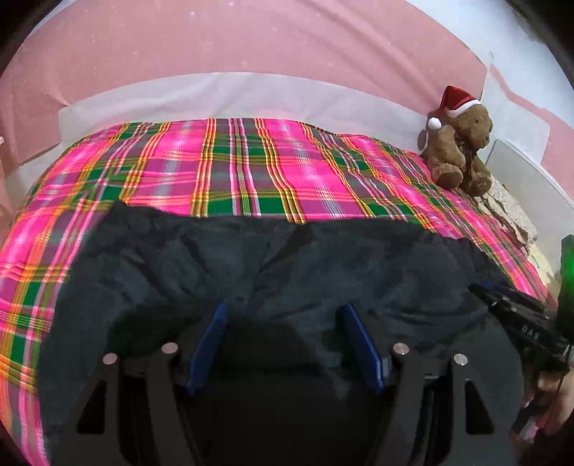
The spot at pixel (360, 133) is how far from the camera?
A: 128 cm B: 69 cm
B
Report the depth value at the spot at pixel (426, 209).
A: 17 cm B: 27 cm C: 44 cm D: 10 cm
C
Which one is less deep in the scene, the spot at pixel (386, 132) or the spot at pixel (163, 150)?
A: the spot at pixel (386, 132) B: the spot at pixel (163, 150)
B
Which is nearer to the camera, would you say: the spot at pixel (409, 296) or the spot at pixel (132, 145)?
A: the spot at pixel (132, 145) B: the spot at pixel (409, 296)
B
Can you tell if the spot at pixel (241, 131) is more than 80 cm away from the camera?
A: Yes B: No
B
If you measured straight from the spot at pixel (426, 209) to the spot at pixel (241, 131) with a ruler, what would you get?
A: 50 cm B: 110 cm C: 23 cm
A
